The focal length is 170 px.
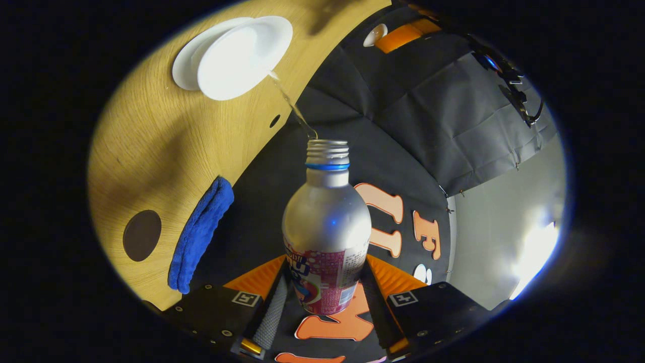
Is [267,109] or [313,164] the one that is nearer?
[313,164]

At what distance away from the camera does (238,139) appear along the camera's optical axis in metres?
0.284

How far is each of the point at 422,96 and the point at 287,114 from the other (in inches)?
25.53

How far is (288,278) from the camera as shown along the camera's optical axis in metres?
0.111

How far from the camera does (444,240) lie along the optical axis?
0.797 meters

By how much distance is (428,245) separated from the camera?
66.8cm

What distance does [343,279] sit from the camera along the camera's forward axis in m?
0.093

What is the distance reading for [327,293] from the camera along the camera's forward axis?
0.312 ft

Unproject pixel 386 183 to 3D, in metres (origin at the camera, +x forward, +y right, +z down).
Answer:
(0.663, 0.272, -0.010)

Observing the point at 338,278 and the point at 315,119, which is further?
the point at 315,119

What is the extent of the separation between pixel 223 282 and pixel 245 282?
1.118ft

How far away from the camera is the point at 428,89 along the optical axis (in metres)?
0.533

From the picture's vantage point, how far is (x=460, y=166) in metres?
0.771

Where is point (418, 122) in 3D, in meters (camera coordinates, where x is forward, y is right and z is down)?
(0.629, 0.461, -0.347)

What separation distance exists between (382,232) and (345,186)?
0.517 metres

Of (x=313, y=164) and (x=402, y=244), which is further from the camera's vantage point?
(x=402, y=244)

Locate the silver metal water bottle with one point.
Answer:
(326,227)

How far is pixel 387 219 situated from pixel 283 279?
0.559 meters
